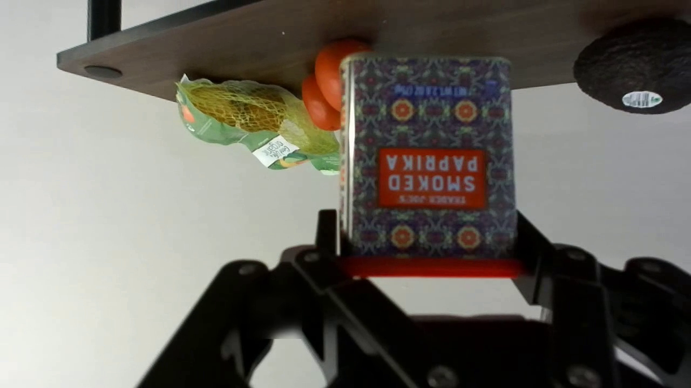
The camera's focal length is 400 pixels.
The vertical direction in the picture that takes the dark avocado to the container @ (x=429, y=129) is down.
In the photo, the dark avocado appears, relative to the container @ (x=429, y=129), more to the right.
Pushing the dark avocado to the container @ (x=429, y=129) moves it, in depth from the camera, closer
